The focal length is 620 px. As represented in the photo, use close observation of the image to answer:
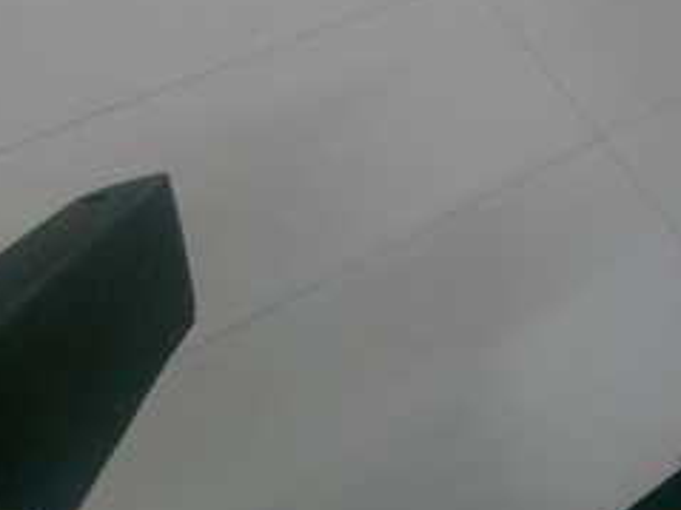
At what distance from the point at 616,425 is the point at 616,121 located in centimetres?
11.7

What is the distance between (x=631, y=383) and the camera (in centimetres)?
18.5

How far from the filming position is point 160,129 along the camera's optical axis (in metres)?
0.227

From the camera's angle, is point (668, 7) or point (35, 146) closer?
point (35, 146)

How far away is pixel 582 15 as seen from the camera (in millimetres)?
247

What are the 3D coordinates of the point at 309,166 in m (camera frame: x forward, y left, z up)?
(0.220, 0.010, 0.031)

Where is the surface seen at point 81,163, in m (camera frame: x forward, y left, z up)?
(0.222, 0.084, 0.030)

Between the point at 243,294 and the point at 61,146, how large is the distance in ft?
0.271

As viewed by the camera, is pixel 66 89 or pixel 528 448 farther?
pixel 66 89

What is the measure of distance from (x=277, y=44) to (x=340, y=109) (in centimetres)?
3.8

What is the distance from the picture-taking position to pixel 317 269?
20.4 centimetres

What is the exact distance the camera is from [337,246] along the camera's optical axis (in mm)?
207

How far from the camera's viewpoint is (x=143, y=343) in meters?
0.085

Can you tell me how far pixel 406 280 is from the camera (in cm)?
20.2

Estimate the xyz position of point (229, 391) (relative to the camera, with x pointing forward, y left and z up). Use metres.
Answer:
(0.189, 0.032, -0.040)

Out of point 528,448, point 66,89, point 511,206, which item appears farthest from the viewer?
point 66,89

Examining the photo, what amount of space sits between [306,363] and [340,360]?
1.0 centimetres

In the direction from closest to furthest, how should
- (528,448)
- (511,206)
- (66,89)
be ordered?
(528,448) → (511,206) → (66,89)

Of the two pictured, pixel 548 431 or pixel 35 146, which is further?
pixel 35 146

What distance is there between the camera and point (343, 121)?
228 millimetres

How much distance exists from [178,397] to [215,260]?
0.044 metres

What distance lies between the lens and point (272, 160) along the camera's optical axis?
222mm
